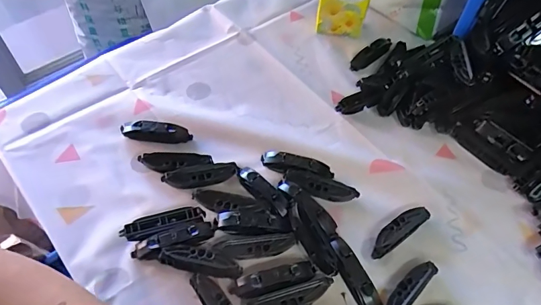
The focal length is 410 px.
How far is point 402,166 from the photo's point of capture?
0.463 m

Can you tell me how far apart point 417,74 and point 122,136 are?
363 mm

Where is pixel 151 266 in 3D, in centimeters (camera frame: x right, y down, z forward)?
(-11.6, 11.1, 39.5)

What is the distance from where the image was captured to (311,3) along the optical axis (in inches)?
24.76

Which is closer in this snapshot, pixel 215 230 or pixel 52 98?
pixel 215 230

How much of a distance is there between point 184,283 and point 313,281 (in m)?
0.122

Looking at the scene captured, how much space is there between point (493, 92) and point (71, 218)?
19.08 inches

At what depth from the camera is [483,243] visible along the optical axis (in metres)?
0.419

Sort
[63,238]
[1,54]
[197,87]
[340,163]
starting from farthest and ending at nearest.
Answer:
1. [1,54]
2. [197,87]
3. [340,163]
4. [63,238]

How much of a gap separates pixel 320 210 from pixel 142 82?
288 millimetres

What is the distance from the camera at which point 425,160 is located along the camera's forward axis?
0.470 metres

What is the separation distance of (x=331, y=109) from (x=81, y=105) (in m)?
0.314

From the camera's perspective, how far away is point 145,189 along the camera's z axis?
1.443ft

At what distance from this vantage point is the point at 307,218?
0.406m

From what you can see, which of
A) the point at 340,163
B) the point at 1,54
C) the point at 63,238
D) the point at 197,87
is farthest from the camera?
the point at 1,54

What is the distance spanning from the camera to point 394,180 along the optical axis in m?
0.452

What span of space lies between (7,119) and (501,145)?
58.1cm

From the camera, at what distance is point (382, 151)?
479 mm

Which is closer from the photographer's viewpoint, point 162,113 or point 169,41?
point 162,113

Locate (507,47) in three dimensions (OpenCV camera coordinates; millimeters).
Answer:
(273, -121, 468)

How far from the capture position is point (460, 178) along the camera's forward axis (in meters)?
0.459

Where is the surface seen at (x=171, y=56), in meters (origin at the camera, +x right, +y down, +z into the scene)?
(-0.136, -0.132, 0.557)
